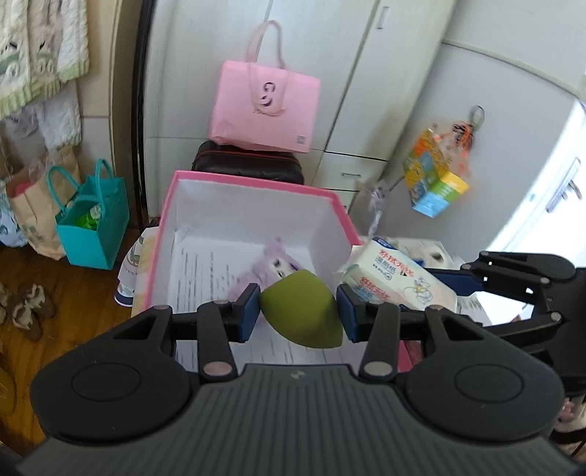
proximity winner the point at (84, 130) vs the point at (279, 351) = the point at (279, 351)
depth reading for the point at (338, 447) = 3.7cm
the point at (307, 259) distance from lens = 39.0cm
Distance (the point at (163, 188), the point at (375, 376)) = 108.2cm
depth at the point at (163, 188) = 98.0cm
more remote of the point at (426, 8) and the point at (375, 376) = the point at (426, 8)
